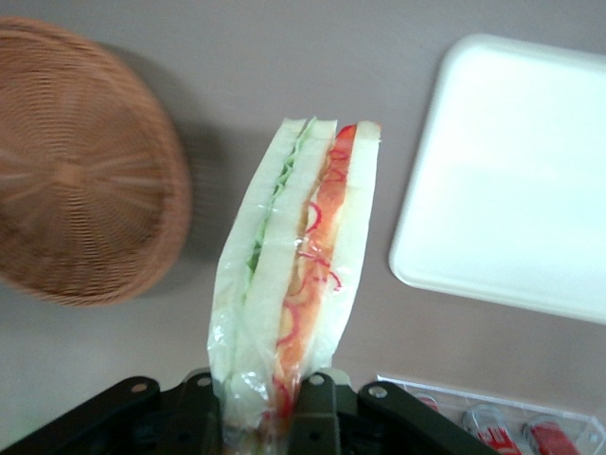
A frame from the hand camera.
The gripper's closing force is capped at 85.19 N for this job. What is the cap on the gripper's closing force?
The closing force is capped at 85.19 N.
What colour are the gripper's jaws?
Black.
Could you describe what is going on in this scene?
A black gripper is at the bottom of the view, with a sandwich in clear wrapping between its jaws, above a grey surface. A brown wicker basket is on the left and a white tray is on the right. A clear container holding red and silver cans sits in the lower right corner.
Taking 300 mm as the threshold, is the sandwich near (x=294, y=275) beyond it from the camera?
no
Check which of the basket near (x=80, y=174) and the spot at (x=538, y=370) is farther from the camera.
The spot at (x=538, y=370) is further away.
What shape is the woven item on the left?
Round.
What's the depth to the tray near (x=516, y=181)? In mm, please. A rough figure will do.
It's roughly 392 mm from the lens.
